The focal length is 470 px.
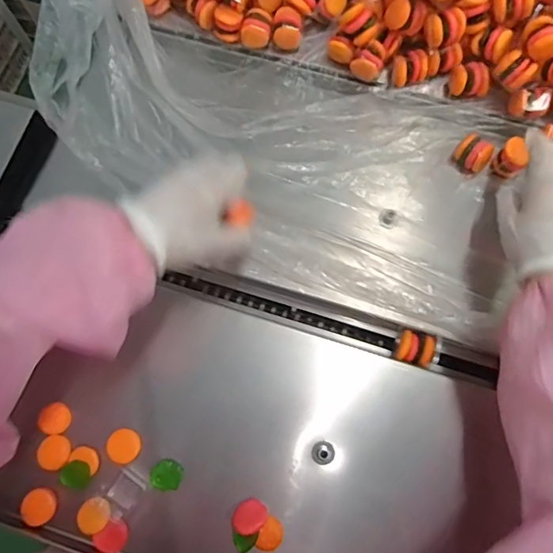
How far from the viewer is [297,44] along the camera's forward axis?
1.611 ft

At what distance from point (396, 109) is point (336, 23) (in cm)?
10.6

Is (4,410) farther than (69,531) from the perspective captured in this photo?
No

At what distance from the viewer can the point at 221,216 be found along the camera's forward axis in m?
0.378

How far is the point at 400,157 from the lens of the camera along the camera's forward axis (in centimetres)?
47.9

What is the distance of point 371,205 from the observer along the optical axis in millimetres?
459

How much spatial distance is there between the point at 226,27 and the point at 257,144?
123 mm

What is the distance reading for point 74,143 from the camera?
46.1cm

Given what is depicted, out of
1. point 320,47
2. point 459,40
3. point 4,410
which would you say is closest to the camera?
point 4,410

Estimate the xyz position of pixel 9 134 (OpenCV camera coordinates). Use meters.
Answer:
(-0.264, -0.141, 0.469)

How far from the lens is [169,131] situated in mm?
488

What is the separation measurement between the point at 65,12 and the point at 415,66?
1.103ft

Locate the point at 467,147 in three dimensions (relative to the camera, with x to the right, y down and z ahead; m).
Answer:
(0.191, -0.129, 0.467)

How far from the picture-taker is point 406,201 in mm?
455

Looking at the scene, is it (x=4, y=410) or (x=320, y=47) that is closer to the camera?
(x=4, y=410)

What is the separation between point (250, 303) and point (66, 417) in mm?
202

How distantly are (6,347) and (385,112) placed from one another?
0.398m

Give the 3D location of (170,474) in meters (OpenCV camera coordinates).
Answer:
(-0.092, 0.172, 0.409)

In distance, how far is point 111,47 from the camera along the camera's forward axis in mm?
477

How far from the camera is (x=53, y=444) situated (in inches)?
16.29

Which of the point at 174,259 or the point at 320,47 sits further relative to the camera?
the point at 320,47

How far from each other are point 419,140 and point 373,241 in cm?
12.6

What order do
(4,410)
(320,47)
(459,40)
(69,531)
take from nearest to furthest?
(4,410) → (69,531) → (459,40) → (320,47)
